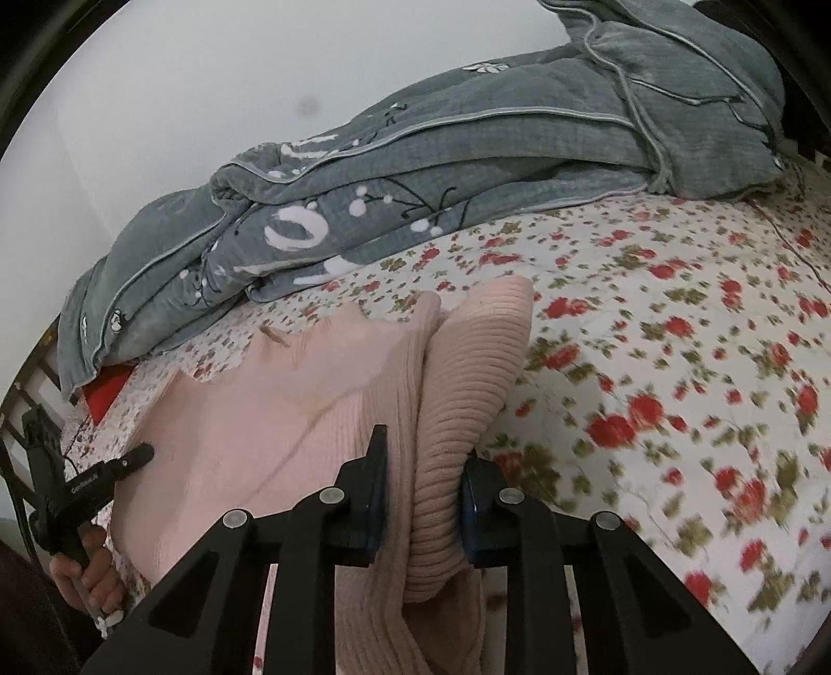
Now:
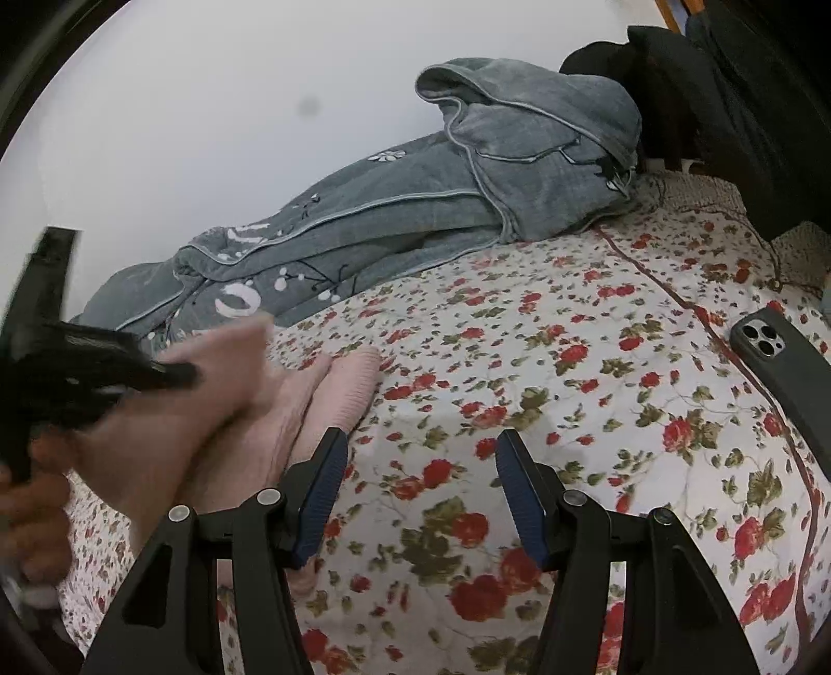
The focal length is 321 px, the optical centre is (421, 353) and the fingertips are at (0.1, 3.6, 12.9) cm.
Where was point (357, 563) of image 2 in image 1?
out of view
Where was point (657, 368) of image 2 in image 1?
out of view
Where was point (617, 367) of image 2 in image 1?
out of view
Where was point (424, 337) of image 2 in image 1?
[612, 318]
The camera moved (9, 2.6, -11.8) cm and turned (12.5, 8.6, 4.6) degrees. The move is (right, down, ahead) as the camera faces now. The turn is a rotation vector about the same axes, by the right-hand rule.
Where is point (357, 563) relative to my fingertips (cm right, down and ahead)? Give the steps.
Match in image 1: out of view, so can't triangulate
Depth ≈ 13.4 cm
Right of the camera ≈ -3.2 cm
Down from the camera ≈ 10.6 cm
Offset = (right, down, depth) − fingertips = (-3.2, 10.6, 13.4) − (0.1, 3.6, 12.9) = (-3.3, 7.0, 0.5) cm
Would closing now pinch that exact spot? no
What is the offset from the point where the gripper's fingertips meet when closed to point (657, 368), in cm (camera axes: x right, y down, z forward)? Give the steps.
Match in image 1: out of view, so can't triangulate
Depth ≈ 15.7 cm
Right of the camera ≈ 14.4 cm
Down from the camera ≈ 0.9 cm
Offset = (right, down, depth) − fingertips = (14.4, 0.9, 15.7) − (0.1, 3.6, 12.9) = (14.3, -2.7, 2.8) cm
Would closing now pinch that exact spot? no
